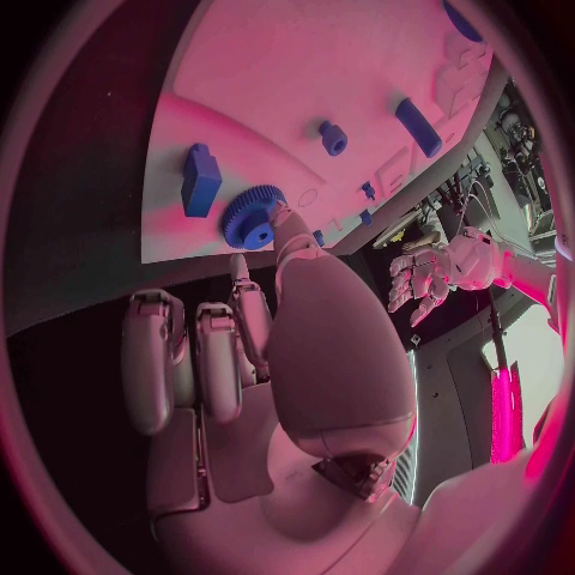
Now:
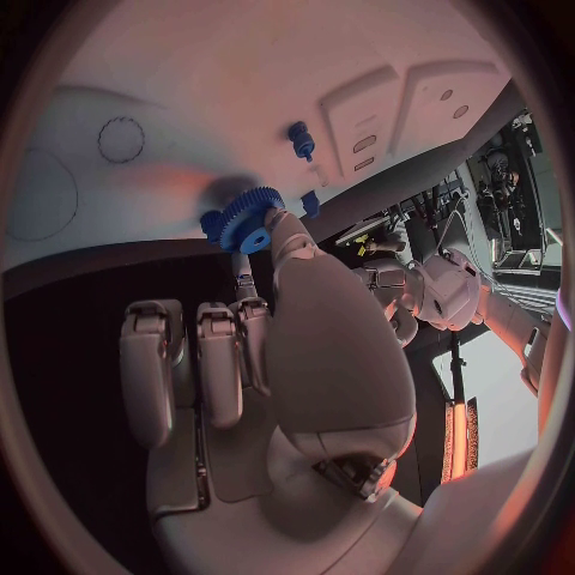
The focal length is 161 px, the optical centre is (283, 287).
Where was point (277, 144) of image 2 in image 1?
[356, 191]
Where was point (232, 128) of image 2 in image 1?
[342, 188]
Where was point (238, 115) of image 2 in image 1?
[346, 183]
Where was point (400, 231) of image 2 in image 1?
[434, 221]
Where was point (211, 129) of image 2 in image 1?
[335, 190]
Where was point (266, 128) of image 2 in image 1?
[354, 186]
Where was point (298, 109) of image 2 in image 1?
[367, 175]
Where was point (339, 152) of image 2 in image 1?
[383, 187]
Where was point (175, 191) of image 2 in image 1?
[309, 218]
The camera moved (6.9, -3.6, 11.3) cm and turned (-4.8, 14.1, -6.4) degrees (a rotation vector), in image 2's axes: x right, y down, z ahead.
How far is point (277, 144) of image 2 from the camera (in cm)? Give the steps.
In image 1: (356, 191)
Lens distortion: too large to triangulate
Depth by eye ≈ 9.8 cm
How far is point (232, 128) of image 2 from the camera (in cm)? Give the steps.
In image 1: (342, 188)
Lens distortion: too large to triangulate
Depth by eye ≈ 7.2 cm
